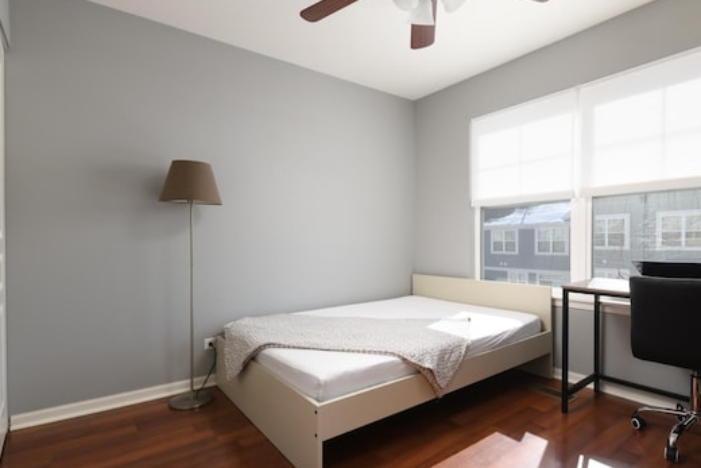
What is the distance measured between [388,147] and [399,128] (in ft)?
0.89

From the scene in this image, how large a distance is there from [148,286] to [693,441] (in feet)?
11.3

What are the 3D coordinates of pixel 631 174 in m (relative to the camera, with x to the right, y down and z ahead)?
(1.95, -0.41, 2.54)

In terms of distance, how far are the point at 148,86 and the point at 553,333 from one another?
3503 mm

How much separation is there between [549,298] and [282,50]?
9.49ft

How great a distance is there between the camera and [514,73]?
10.6ft

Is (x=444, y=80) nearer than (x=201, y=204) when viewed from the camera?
No

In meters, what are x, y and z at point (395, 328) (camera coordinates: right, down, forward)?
(0.31, 0.64, 2.49)

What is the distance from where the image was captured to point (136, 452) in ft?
6.50

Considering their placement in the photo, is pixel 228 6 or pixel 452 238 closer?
pixel 228 6

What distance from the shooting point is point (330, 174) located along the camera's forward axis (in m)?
3.55

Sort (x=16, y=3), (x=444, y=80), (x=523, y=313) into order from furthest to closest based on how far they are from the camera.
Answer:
(x=444, y=80), (x=523, y=313), (x=16, y=3)

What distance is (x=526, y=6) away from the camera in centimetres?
248

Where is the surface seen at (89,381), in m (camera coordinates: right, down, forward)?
(-1.69, 0.96, 2.46)

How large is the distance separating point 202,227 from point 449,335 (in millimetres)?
1942

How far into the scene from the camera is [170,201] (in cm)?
255

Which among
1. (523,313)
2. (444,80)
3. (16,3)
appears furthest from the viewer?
(444,80)

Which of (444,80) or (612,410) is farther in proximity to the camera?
(444,80)

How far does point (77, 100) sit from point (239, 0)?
47.5 inches

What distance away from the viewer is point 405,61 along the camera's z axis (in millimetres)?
3280

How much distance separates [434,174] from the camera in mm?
3971

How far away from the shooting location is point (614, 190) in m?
2.61

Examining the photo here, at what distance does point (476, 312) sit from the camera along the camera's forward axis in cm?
302
